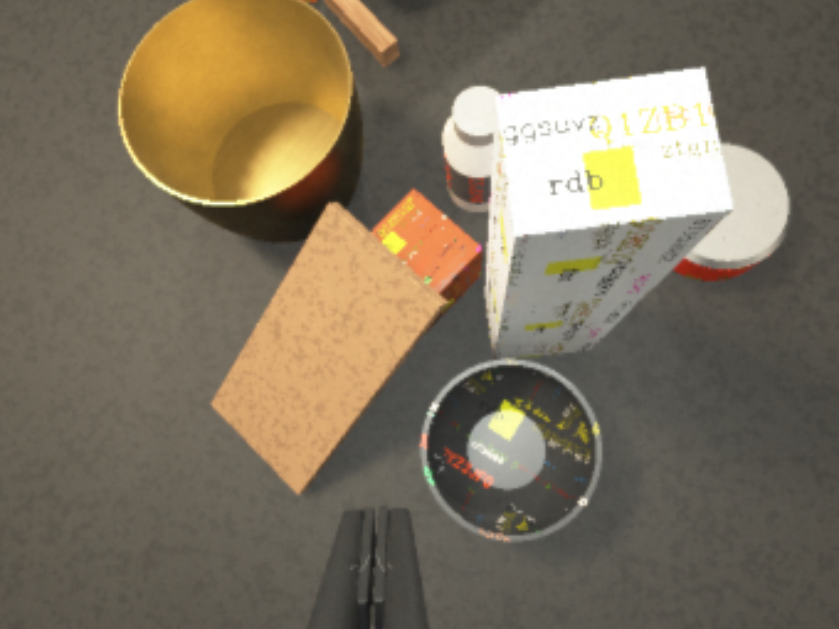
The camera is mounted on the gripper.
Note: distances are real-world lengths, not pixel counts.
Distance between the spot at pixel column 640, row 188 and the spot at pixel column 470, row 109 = 19.3 centimeters
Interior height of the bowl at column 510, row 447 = 4.8 centimeters
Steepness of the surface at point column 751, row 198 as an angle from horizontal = 0°
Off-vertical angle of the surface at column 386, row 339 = 58°
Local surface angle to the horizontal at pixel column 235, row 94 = 77°
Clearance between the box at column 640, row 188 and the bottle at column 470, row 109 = 5.9 centimeters
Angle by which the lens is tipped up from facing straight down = 14°
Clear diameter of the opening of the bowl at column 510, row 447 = 9.6 centimeters
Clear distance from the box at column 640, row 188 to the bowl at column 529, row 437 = 0.7 centimeters
